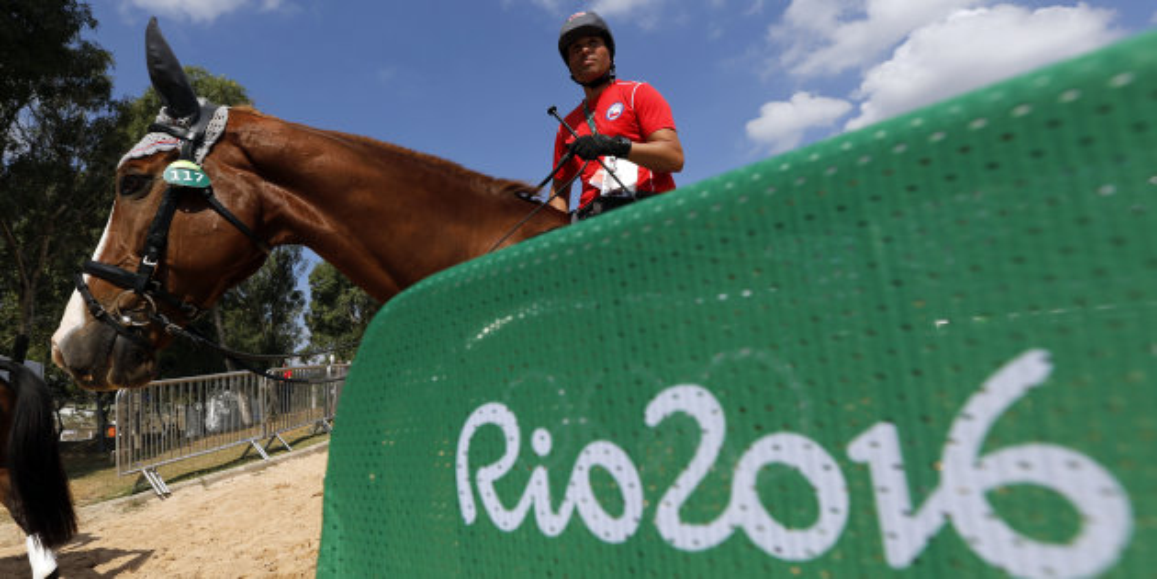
I want to know how far the horse @ x=258, y=214 is from the camera. Answer: 6.5 feet, roughly.
